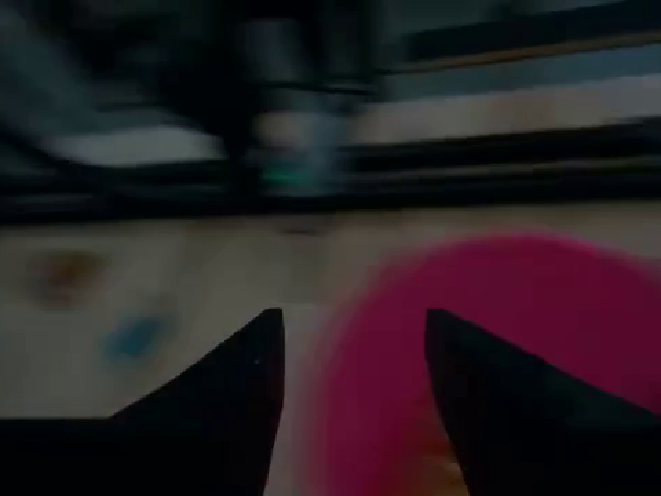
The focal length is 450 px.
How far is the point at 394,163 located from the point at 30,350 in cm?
34.9

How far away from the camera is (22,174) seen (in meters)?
0.55

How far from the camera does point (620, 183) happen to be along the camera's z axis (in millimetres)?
333

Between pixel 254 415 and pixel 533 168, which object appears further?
pixel 533 168

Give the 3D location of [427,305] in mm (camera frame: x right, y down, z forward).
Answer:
(40, 24, 189)

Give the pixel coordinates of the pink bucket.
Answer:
[533,346]

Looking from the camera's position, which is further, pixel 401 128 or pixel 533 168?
pixel 401 128

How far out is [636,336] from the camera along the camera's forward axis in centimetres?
17.5

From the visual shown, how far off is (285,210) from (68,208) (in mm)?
258

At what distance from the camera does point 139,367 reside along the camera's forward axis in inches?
12.73

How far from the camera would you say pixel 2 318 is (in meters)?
0.39

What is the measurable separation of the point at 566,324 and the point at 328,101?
1.167 feet

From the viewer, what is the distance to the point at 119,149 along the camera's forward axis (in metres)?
0.56

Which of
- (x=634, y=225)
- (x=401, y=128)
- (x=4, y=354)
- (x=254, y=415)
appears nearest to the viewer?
(x=254, y=415)

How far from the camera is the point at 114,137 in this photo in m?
0.59

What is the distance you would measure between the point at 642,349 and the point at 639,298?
2.3 cm

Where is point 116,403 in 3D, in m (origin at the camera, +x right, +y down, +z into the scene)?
(-0.150, 0.108, 0.305)

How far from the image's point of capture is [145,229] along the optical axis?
444mm
